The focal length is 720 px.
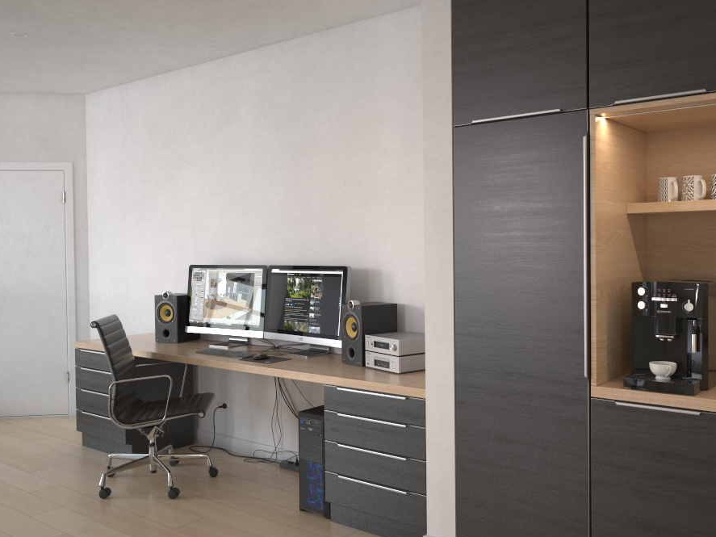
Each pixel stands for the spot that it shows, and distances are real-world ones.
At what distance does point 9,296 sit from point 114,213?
1175mm

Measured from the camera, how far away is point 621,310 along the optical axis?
289 cm

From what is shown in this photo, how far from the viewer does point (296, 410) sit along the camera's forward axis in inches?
180

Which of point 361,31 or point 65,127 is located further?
point 65,127

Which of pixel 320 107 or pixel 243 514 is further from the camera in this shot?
pixel 320 107

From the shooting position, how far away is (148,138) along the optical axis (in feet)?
18.0

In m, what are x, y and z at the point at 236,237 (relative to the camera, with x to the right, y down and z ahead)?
(-0.82, -0.21, 4.88)

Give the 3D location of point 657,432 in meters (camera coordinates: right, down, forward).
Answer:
(1.08, 0.59, 2.55)

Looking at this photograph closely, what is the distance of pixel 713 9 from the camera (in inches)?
94.0

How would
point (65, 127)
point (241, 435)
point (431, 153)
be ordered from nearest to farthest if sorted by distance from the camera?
point (431, 153), point (241, 435), point (65, 127)

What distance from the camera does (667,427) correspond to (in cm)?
252

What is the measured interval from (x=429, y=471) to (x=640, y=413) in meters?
1.01

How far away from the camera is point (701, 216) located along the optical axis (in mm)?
2980

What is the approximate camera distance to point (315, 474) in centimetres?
369

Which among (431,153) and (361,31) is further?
(361,31)

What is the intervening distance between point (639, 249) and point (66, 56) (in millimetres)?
3911

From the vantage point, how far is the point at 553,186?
278 cm

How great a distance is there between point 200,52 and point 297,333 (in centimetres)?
200

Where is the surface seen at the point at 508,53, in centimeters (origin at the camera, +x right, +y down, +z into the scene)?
(61, -87, 288)

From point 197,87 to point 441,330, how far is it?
2.94m

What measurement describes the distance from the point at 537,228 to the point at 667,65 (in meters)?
0.75

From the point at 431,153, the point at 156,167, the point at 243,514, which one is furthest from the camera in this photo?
the point at 156,167

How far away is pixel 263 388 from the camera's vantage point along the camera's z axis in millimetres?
4753
